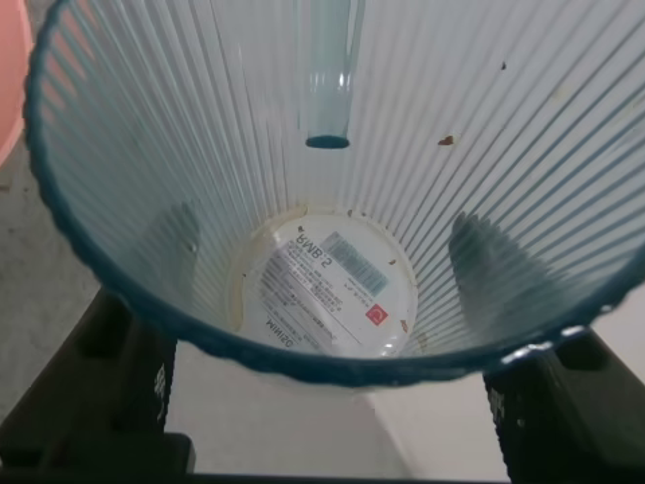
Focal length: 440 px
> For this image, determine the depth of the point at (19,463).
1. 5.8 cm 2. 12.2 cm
1
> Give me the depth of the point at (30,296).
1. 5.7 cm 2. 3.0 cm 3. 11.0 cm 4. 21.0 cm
4
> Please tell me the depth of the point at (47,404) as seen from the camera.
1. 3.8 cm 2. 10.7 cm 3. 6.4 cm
3
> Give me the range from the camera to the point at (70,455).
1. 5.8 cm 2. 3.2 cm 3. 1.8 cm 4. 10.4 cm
1
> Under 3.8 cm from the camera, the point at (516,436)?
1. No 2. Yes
1
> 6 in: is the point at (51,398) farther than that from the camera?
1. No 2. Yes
1
